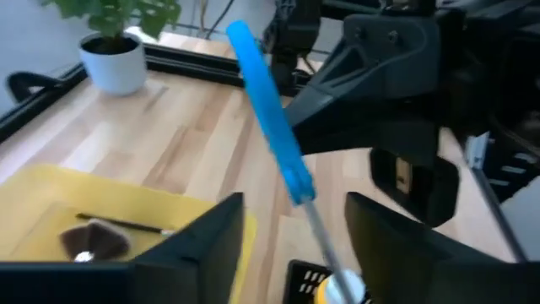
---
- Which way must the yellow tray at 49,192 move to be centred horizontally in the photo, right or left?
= right
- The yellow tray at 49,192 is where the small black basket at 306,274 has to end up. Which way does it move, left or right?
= left
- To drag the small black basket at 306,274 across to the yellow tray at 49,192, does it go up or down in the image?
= up
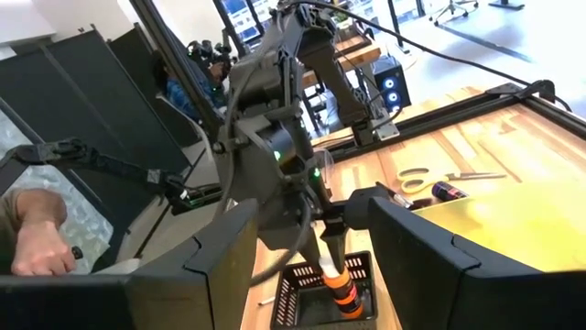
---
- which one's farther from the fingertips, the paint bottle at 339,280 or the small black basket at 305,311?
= small black basket
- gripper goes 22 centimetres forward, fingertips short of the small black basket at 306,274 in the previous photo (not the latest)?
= no
